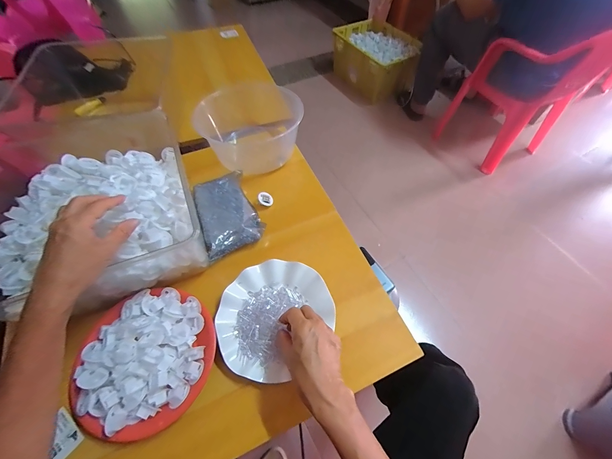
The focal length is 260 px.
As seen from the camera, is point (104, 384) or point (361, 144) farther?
point (361, 144)

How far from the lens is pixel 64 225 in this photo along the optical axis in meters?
0.302

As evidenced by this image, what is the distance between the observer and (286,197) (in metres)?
0.576

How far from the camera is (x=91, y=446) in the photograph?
34.9cm

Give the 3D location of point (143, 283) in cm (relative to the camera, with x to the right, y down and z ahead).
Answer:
(-26.0, 8.7, 42.0)

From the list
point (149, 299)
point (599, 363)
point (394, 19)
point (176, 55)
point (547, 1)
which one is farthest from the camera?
point (394, 19)

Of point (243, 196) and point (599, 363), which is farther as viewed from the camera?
point (599, 363)

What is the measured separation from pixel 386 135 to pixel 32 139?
1.345m

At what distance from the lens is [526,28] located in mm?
1054

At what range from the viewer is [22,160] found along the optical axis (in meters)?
0.568

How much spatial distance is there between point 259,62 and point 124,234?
2.897ft

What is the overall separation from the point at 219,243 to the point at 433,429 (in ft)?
1.616

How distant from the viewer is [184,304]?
0.415 metres

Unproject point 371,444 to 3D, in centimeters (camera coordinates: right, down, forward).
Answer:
(6.9, 22.8, 27.8)

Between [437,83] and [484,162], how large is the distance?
699 millimetres

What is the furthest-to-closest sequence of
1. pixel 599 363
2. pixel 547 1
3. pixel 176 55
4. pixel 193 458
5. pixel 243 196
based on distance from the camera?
pixel 547 1
pixel 599 363
pixel 176 55
pixel 243 196
pixel 193 458

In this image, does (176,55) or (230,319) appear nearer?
(230,319)

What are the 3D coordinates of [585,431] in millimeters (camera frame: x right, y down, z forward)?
(779, 564, 731)

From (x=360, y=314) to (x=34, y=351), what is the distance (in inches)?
15.99

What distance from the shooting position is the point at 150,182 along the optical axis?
0.443m

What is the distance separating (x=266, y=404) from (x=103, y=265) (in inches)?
11.11

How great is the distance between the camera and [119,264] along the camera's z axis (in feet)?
1.107

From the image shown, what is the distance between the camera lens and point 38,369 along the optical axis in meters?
0.270
